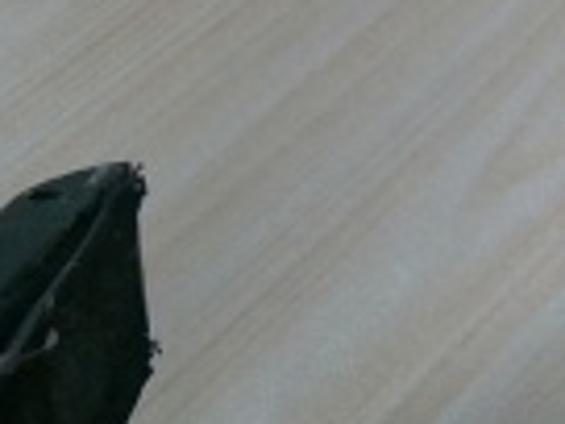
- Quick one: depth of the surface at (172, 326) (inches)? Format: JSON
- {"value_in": 5.9}
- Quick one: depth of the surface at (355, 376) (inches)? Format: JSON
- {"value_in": 5.5}
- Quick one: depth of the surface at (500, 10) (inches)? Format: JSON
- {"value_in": 6.8}
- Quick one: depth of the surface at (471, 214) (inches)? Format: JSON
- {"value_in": 5.9}
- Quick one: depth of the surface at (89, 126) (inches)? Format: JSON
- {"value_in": 6.9}
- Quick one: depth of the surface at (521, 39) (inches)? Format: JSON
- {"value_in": 6.6}
